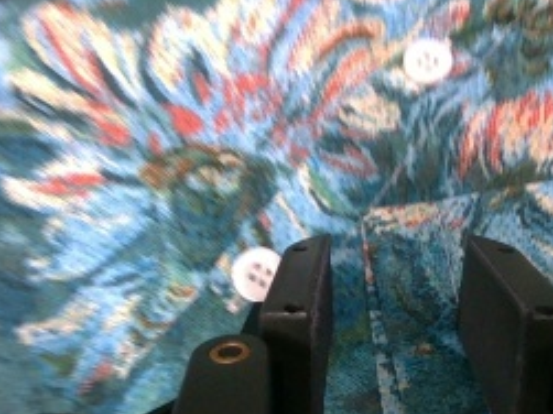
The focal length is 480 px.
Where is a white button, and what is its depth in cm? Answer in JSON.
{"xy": [254, 276], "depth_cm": 11.3}
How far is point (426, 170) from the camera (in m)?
0.118
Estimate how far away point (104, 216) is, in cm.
11.7
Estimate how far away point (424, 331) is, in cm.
11.0
